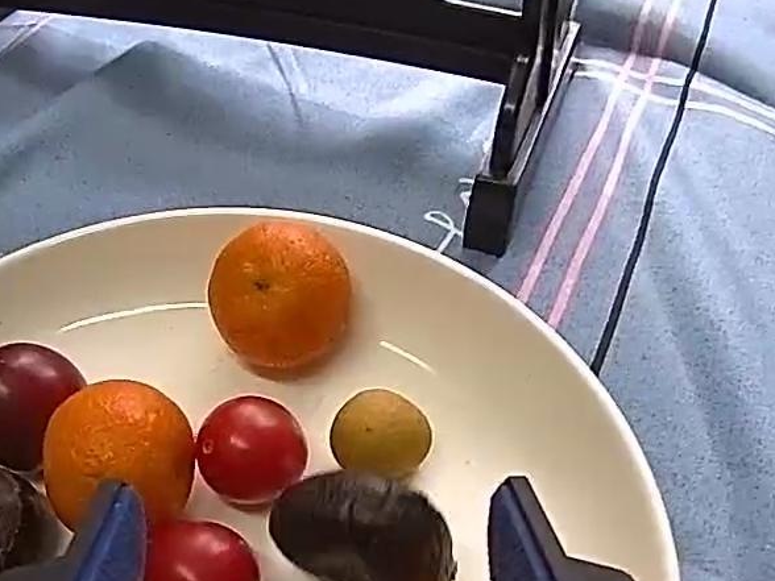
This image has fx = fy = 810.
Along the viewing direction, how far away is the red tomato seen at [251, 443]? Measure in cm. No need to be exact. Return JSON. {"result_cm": 21}
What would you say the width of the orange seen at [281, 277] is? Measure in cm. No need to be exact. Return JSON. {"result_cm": 4}
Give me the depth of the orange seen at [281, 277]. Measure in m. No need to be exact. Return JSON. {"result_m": 0.24}
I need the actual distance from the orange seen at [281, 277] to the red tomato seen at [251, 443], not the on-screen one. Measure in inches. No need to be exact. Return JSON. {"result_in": 2}
